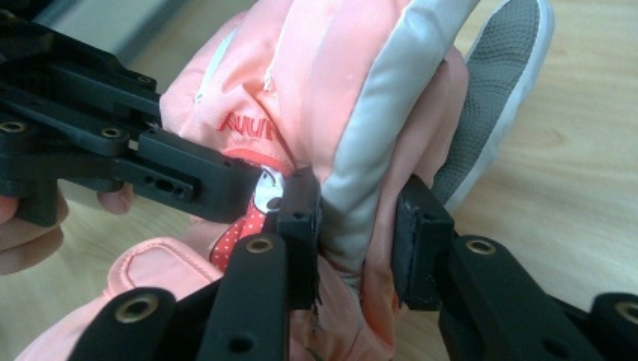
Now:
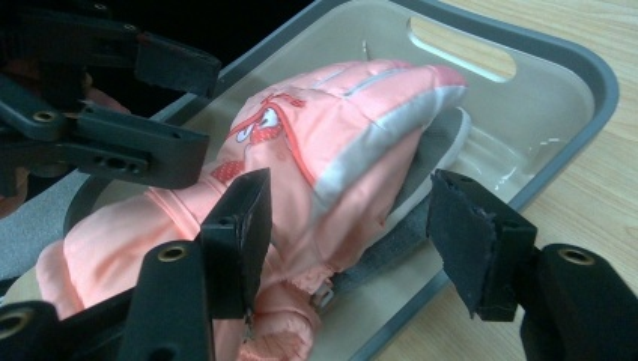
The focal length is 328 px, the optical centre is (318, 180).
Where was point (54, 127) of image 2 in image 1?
moved
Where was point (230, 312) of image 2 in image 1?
on the gripper
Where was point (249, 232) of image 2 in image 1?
on the gripper
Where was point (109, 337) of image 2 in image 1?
on the gripper
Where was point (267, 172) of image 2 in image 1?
moved
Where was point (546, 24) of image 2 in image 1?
out of view
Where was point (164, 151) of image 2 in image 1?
moved
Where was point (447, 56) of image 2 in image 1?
out of view
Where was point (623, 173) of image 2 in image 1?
out of view
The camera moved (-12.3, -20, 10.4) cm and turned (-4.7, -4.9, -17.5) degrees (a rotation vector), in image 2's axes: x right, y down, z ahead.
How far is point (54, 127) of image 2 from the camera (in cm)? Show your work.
In image 1: it moved, so can't triangulate
Estimated depth ≈ 9.8 cm
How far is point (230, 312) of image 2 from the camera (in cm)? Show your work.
In image 1: it moves with the camera, so can't triangulate
Estimated depth ≈ 7.3 cm
